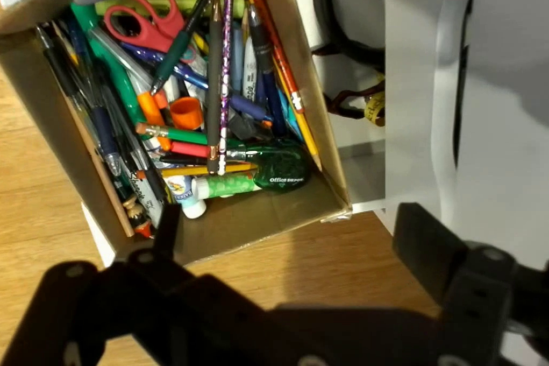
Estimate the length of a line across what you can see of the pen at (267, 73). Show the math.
Physical size ~ 11.2 cm
Opposite edges: (253, 4), (281, 136)
Size in pixels = sqrt((281 - 253)**2 + (136 - 4)**2) = 135 px
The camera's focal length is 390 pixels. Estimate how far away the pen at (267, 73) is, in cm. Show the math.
Depth = focal length * physical size / size in pixels = 390 * 11.2 / 135 = 32.4 cm
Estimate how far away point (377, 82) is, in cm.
46.7
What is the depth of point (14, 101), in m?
0.817
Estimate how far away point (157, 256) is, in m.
0.116
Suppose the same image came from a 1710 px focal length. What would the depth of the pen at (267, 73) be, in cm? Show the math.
Depth = focal length * physical size / size in pixels = 1710 * 11.2 / 135 = 141.9 cm
